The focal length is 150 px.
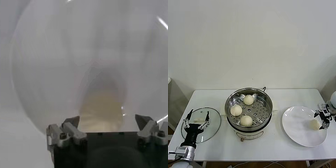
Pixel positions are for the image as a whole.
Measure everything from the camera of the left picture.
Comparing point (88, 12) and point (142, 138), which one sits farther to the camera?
point (88, 12)

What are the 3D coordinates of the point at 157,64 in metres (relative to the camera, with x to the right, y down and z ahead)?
(0.142, -0.037, 0.273)

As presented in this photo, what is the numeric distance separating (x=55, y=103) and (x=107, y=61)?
0.406 feet

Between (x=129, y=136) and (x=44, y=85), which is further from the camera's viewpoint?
(x=44, y=85)

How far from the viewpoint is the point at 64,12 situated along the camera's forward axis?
0.873 ft

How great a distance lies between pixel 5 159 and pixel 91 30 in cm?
28.6

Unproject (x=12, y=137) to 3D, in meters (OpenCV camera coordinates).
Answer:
(-0.131, 0.099, 0.294)

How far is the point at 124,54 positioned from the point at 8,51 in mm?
210

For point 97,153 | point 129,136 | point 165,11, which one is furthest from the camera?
point 165,11

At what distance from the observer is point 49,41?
275 millimetres

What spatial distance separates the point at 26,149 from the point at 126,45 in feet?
0.886

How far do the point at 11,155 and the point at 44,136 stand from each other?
74 millimetres

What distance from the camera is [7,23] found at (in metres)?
0.285

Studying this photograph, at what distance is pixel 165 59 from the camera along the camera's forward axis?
0.269 metres

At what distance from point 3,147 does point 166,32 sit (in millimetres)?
368

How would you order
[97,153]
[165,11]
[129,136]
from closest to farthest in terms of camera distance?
[97,153], [129,136], [165,11]

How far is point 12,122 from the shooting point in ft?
0.962

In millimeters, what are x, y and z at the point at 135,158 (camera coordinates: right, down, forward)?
(44, 63, 122)

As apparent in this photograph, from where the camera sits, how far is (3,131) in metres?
0.294

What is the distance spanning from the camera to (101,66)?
281 millimetres

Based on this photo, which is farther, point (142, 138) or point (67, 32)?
point (67, 32)

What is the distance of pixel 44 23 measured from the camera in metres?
0.266

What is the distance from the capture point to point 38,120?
28.2 cm
